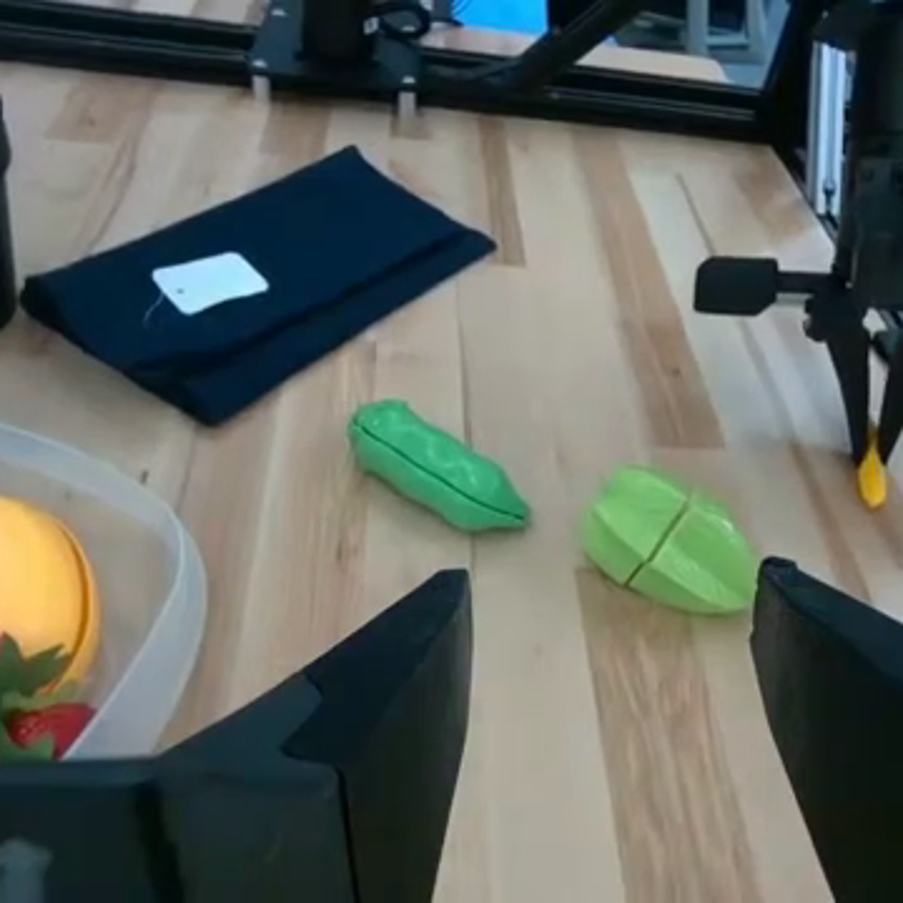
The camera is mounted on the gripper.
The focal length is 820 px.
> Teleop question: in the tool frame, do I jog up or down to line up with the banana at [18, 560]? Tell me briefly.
Go down.
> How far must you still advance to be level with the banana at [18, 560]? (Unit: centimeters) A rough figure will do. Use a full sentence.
The gripper's remaining advance to be level with the banana at [18, 560] is 14 cm.
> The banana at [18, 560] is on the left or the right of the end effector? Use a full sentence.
To grasp the banana at [18, 560], the jaws have to slide left.
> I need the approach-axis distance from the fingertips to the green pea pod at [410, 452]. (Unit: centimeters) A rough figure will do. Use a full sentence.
The approach depth from the fingertips to the green pea pod at [410, 452] is about 23 cm.
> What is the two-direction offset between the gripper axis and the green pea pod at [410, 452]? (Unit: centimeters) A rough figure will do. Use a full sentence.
It's 6 cm left and 6 cm down in the gripper's frame.
